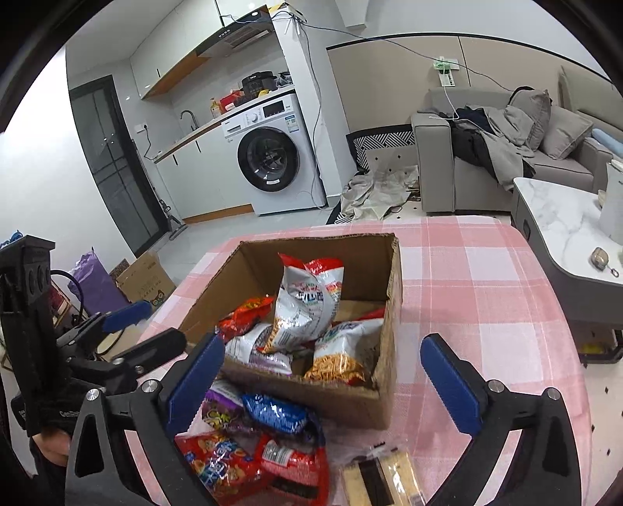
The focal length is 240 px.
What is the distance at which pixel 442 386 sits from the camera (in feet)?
0.255

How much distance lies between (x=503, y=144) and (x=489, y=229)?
39.82 inches

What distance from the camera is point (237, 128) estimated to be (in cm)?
154.5

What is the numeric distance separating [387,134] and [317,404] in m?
2.050

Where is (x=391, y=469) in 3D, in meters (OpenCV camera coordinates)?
(0.060, 0.173, 0.146)

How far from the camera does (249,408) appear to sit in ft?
0.588

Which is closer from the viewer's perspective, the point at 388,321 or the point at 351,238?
the point at 388,321

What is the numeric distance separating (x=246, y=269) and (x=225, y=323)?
0.097m

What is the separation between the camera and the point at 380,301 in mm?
307

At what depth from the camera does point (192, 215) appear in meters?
2.543

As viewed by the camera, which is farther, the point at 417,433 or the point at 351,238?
the point at 351,238

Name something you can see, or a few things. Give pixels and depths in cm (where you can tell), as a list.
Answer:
- red bag (234, 467)
- blue packet (278, 413): 17.5 cm
- white noodle-snack bag (308, 300): 21.3 cm
- cardboard box (389, 280)
- purple packet (220, 413): 18.7 cm
- red cookie packet (243, 315): 24.3 cm

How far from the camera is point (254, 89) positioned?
4.977 feet

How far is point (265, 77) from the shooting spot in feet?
4.830

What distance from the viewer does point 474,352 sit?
0.219 m

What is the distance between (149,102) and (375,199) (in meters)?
2.947

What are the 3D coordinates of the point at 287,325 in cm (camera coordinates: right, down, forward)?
(-3.3, 5.3, 21.8)

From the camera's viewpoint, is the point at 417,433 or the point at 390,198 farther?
the point at 390,198
